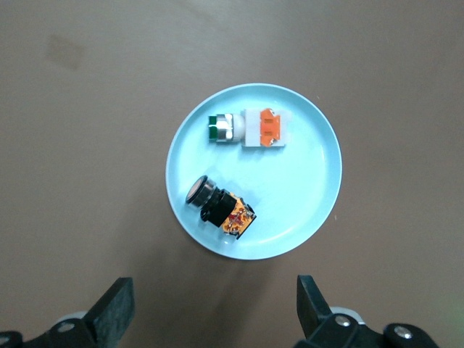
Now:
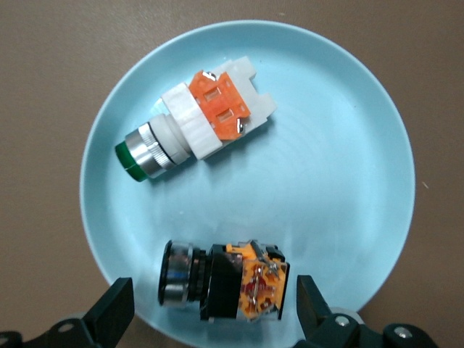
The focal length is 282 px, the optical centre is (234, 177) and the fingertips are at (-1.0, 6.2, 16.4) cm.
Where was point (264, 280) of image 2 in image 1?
[241, 217]
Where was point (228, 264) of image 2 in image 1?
[228, 201]
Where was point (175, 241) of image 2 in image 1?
[208, 177]
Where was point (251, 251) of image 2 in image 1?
[240, 202]
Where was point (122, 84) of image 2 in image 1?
[229, 89]
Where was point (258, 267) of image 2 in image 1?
[241, 210]
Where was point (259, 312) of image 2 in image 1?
[230, 230]
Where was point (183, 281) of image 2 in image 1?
[205, 198]
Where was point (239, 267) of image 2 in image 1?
[233, 205]
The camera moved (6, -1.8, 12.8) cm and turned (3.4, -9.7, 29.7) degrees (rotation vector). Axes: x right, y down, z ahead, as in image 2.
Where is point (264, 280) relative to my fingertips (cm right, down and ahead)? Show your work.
Match in image 1: (241, 217)
Lens distortion: small
Corrected for the turn = (241, 217) rotated by (-3.4, 9.7, -29.7) degrees = (312, 213)
Shift in y = 213 − 280 = -67 px
Pixels from centre = 213 − 177 = 36 px
Depth = (focal length × move down − pixels from centre × move ahead) ÷ shift = (282 × (-1.8) − 36 × 12.8) ÷ (-67) = (-507.6 − 460.8) ÷ (-67) = -968.4 ÷ (-67) = 14.5 cm
Right of the camera = (x − centre x) × depth ÷ focal length = (264 − 234) × 14.5 ÷ 282 = 1.5 cm
Down from the camera = (y − centre y) × depth ÷ focal length = (280 − 177) × 14.5 ÷ 282 = 5.3 cm
From the fingertips = (right, down, depth) − fingertips = (1.5, 5.3, 14.5) − (-1.0, 6.2, 16.4) = (2.5, -0.9, -1.9) cm
If I closed now, would that point be between the fingertips? maybe
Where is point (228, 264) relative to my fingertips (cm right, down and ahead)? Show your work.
Match in image 1: (228, 201)
Lens distortion: small
Corrected for the turn = (228, 201) rotated by (-3.4, 9.7, -29.7) degrees = (291, 205)
Shift in x = 291 − 228 = 63 px
Pixels from centre = 291 − 234 = 57 px
Depth = (focal length × move right − pixels from centre × move ahead) ÷ shift = (282 × 6 − 57 × 12.8) ÷ 63 = (1692 − 729.6) ÷ 63 = 962.4 ÷ 63 = 15.3 cm
Right of the camera = (x − centre x) × depth ÷ focal length = (228 − 234) × 15.3 ÷ 282 = -0.3 cm
Down from the camera = (y − centre y) × depth ÷ focal length = (264 − 177) × 15.3 ÷ 282 = 4.7 cm
From the fingertips = (right, down, depth) − fingertips = (-0.3, 4.7, 15.3) − (-1.0, 6.2, 16.4) = (0.7, -1.5, -1.1) cm
If I closed now, would that point be between the fingertips? maybe
